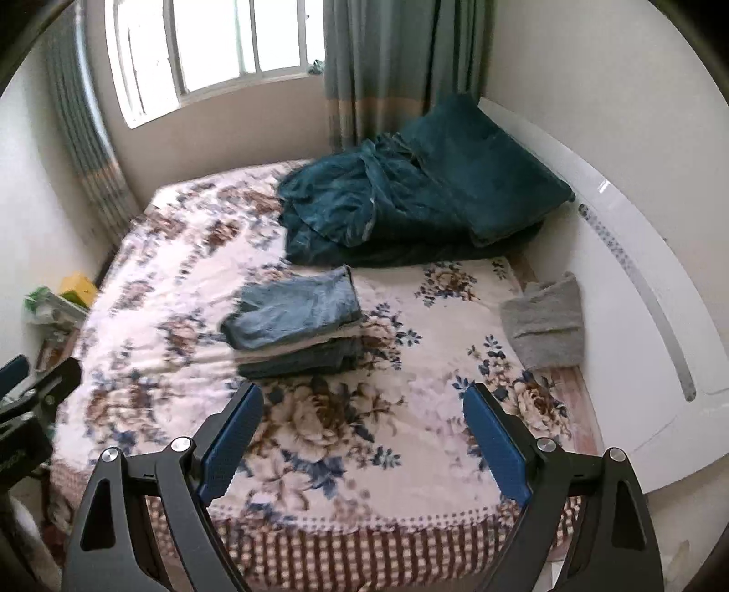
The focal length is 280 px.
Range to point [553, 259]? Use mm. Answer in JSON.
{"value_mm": 900}
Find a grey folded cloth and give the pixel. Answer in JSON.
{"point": [545, 321]}
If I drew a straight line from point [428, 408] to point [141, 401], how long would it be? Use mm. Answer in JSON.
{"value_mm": 868}
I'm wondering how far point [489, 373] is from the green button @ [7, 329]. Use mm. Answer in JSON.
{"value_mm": null}
